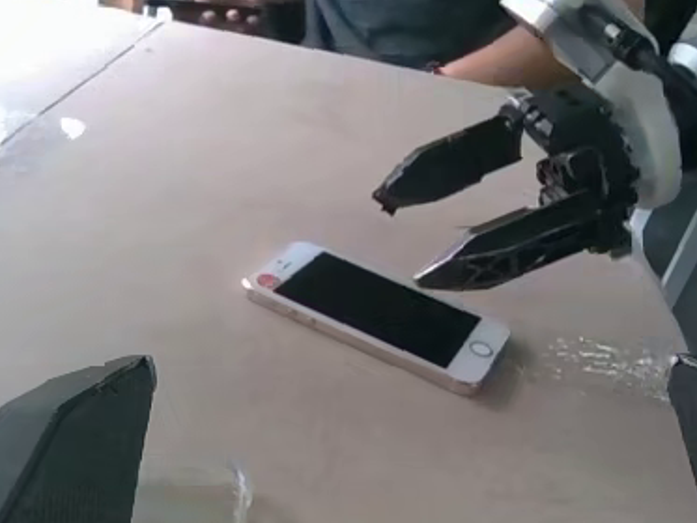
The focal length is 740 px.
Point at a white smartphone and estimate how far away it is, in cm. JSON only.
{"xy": [387, 318], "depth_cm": 33.5}
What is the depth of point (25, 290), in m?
0.308
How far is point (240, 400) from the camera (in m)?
0.281
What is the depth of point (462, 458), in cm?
27.7
